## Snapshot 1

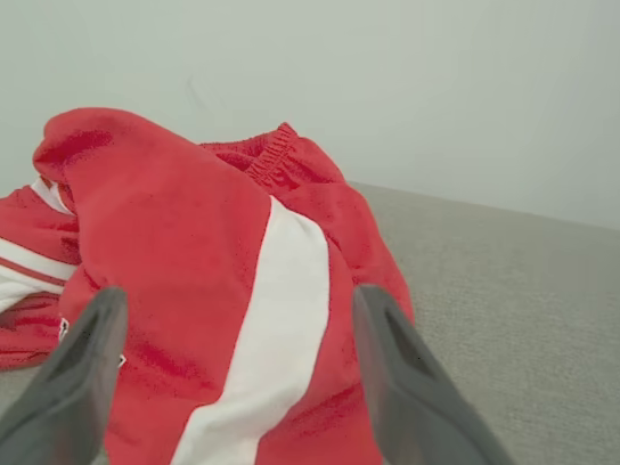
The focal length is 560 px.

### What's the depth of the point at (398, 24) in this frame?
24.2 inches.

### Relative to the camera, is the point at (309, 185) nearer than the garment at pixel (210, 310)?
No.

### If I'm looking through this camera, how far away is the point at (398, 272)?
12.7 inches.

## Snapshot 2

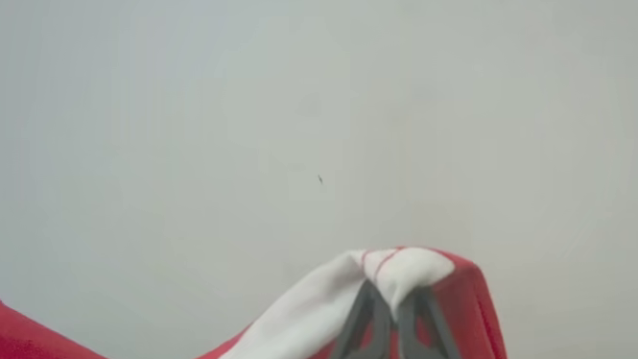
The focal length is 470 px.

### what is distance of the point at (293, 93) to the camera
23.7 inches.

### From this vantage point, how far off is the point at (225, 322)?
29.1 inches.

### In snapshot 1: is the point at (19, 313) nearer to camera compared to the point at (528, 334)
Yes.

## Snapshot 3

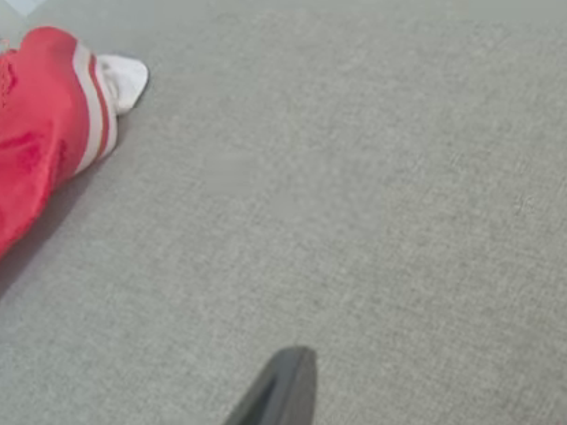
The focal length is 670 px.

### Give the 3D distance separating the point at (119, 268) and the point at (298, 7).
6.9 inches.

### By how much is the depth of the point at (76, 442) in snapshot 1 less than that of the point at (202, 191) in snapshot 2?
24.9 inches.

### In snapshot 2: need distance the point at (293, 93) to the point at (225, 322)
14.4 inches.

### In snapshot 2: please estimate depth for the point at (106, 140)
30.7 inches.

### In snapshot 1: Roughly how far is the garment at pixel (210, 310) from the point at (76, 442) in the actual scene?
6.2 inches.

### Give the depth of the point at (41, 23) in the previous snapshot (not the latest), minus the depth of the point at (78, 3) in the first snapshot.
4.9 inches.

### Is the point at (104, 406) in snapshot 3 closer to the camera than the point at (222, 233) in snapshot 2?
Yes.

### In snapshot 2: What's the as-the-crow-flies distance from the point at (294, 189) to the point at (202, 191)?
6.0 inches.

